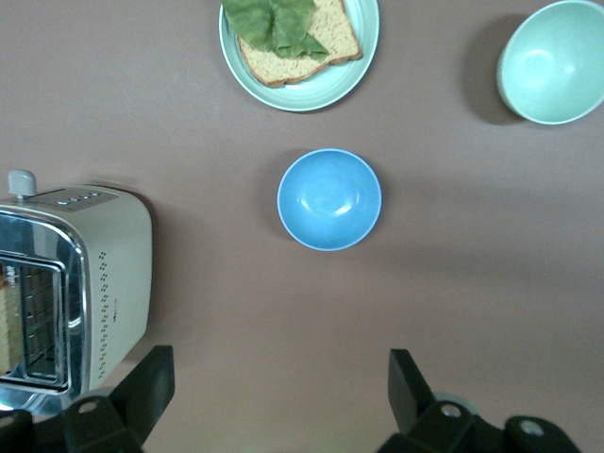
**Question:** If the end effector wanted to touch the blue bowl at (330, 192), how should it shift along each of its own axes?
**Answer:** Right 0.046 m, up 0.084 m, forward 0.362 m.

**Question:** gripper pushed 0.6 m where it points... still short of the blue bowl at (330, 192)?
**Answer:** No.

